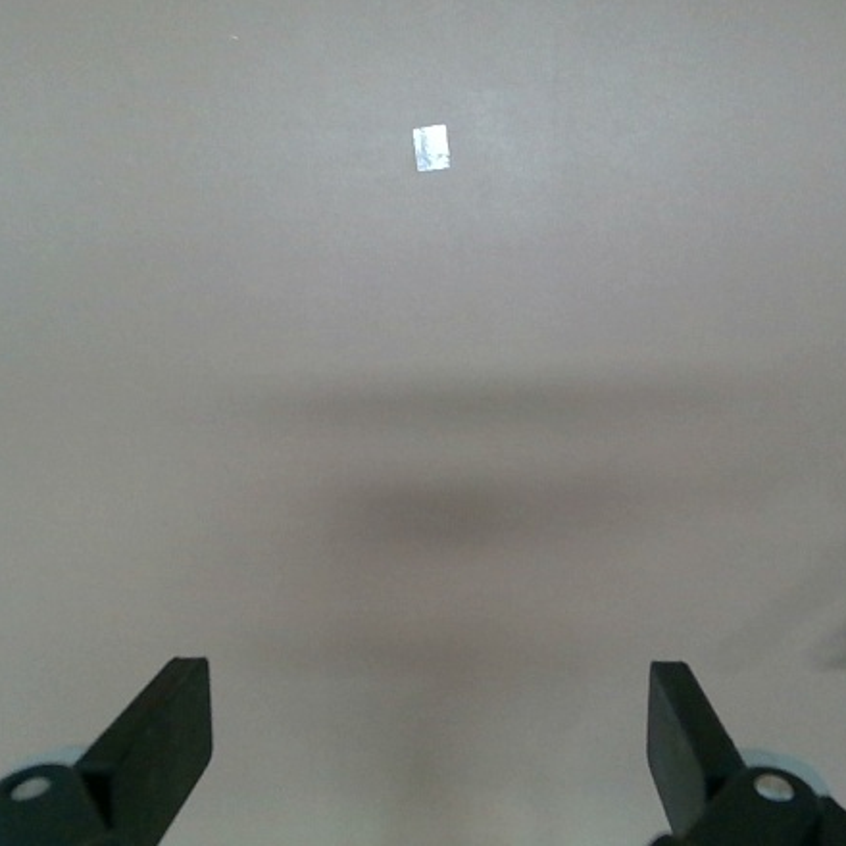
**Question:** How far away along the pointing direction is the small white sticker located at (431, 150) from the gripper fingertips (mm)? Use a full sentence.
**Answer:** The remaining forward travel before the fingers are even with the small white sticker located at (431, 150) is 395 mm.

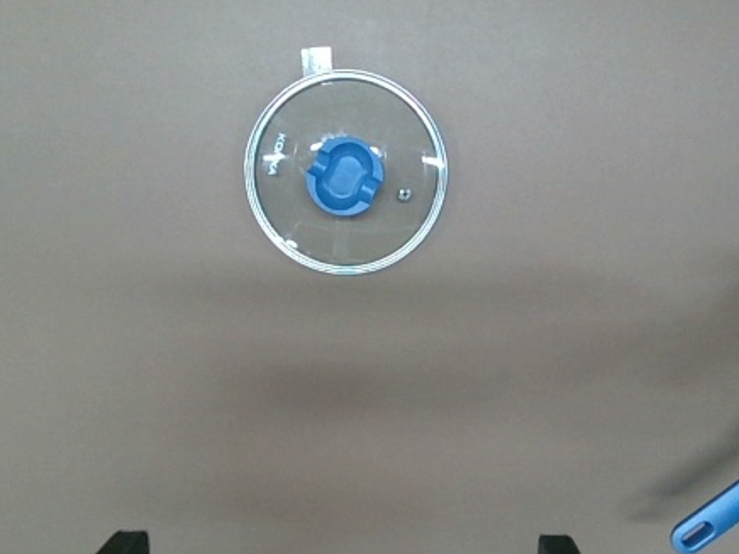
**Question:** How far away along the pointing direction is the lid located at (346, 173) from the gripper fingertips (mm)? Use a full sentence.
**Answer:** The remaining forward travel before the fingers are even with the lid located at (346, 173) is 370 mm.

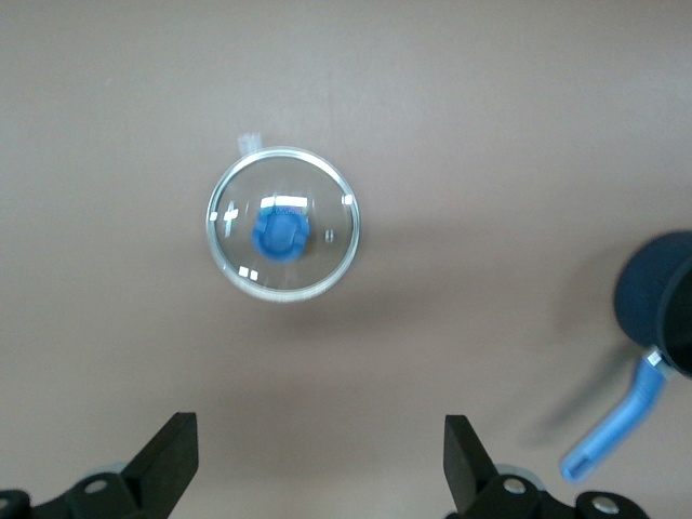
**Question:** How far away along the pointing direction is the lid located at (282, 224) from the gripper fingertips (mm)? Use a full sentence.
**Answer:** The remaining forward travel before the fingers are even with the lid located at (282, 224) is 280 mm.

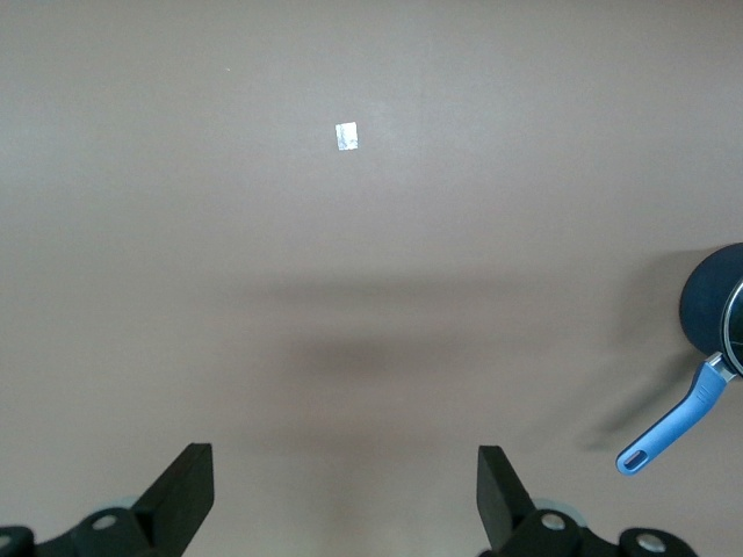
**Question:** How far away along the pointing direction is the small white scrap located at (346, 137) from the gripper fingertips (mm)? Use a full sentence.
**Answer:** The remaining forward travel before the fingers are even with the small white scrap located at (346, 137) is 396 mm.

